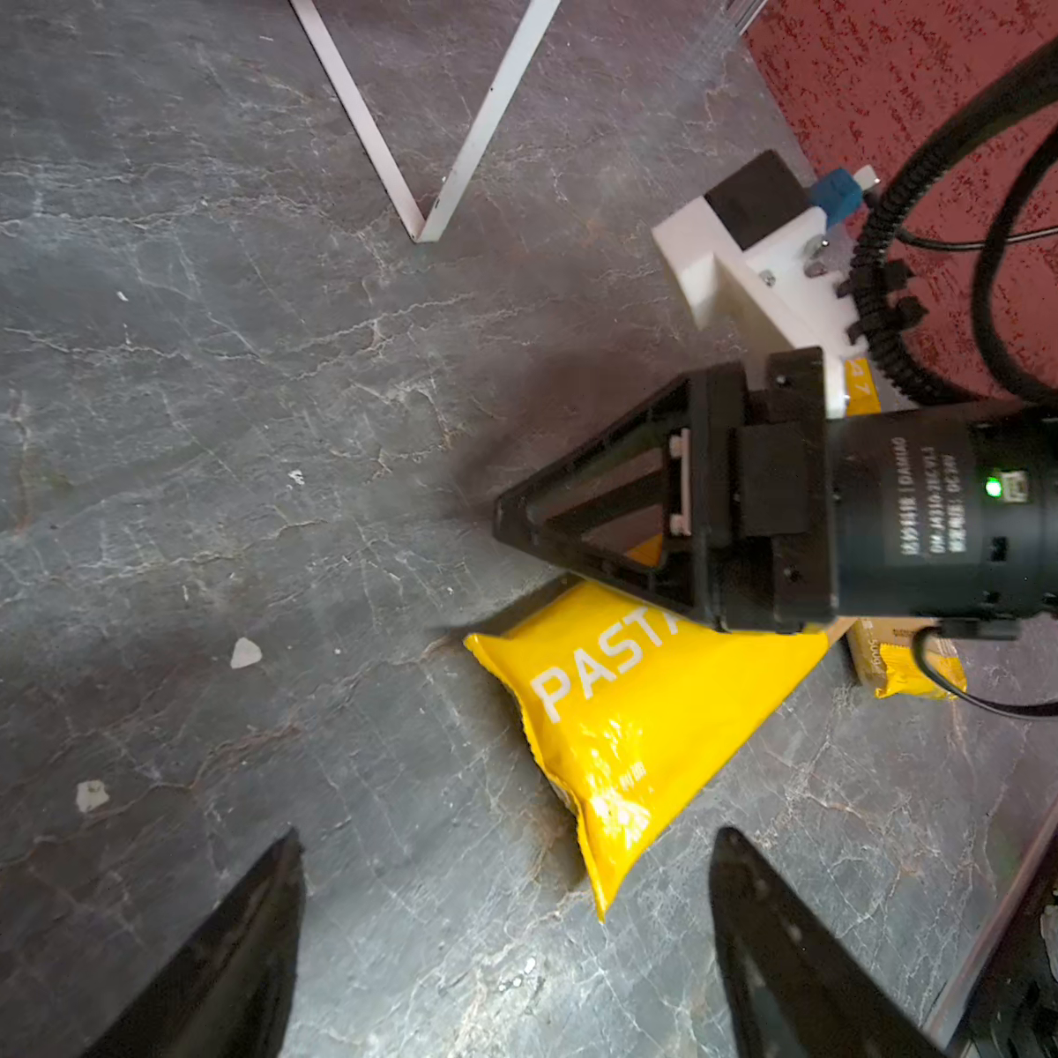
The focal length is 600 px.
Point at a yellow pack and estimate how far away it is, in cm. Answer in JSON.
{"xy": [646, 696], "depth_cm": 20.2}
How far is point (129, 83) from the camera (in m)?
0.232
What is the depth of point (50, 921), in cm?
14.0
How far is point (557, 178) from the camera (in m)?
0.355
